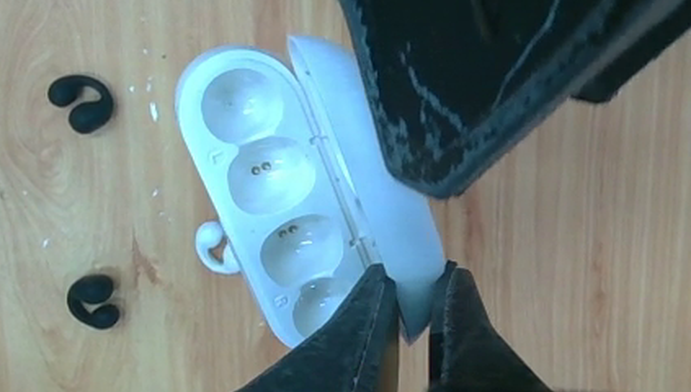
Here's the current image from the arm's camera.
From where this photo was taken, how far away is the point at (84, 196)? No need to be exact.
Estimated at 34 centimetres.

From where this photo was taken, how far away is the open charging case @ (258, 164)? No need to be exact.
Estimated at 14 centimetres.

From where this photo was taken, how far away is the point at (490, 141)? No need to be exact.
Estimated at 8 centimetres.

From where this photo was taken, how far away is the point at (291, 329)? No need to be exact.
Estimated at 15 centimetres.

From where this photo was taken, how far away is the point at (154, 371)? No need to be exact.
Estimated at 36 centimetres.

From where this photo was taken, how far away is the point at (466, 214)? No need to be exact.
Estimated at 36 centimetres.

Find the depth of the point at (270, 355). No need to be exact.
It's about 37 centimetres away.

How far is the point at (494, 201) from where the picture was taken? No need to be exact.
36 centimetres, roughly.

